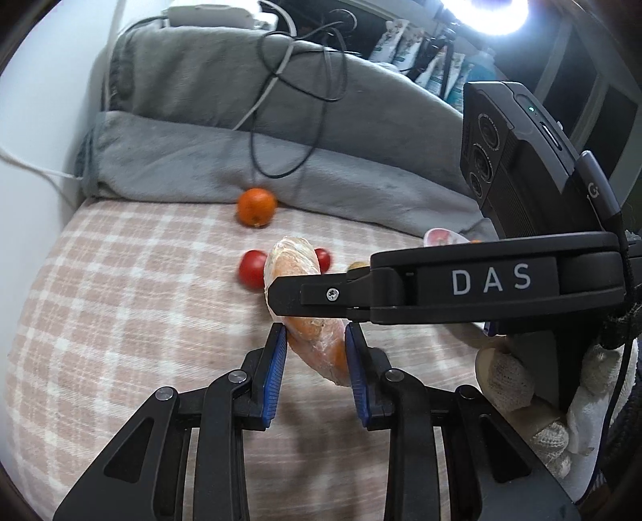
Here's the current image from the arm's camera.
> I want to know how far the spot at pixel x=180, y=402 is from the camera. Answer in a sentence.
The z-distance from the camera to the spot at pixel x=180, y=402 is 66 mm.
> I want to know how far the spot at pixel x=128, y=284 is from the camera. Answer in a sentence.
The z-distance from the camera to the spot at pixel x=128, y=284 is 163 mm.
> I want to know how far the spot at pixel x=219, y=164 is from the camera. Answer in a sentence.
The z-distance from the camera to the spot at pixel x=219, y=164 is 243 mm.
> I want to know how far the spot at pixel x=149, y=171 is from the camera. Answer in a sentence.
The z-distance from the camera to the spot at pixel x=149, y=171 is 217 mm.
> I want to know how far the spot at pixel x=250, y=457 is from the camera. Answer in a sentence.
The z-distance from the camera to the spot at pixel x=250, y=457 is 117 mm.
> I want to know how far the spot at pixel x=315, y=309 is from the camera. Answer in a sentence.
The z-distance from the camera to the spot at pixel x=315, y=309 is 94 mm.
